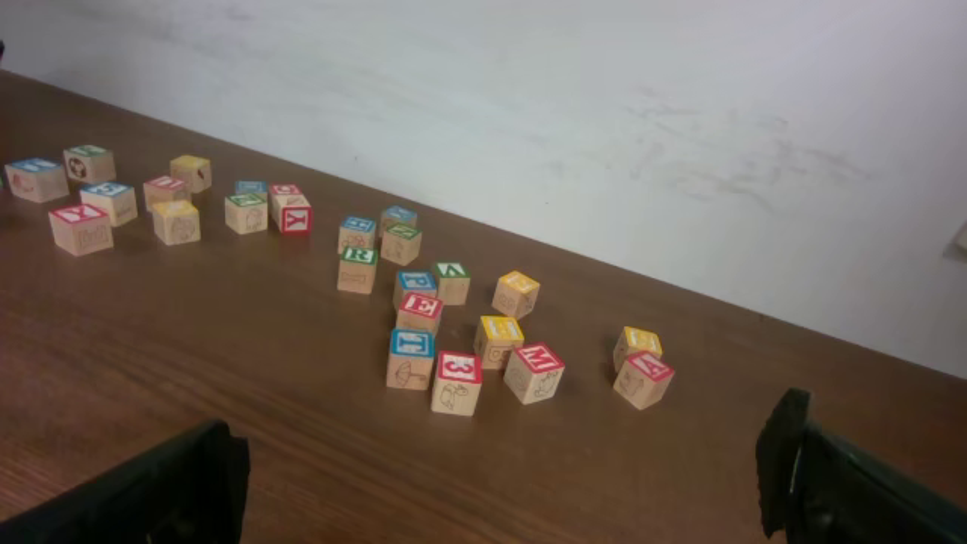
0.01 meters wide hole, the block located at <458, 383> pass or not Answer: no
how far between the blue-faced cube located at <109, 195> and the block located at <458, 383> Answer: 0.373 meters
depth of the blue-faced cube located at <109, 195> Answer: 0.444 meters
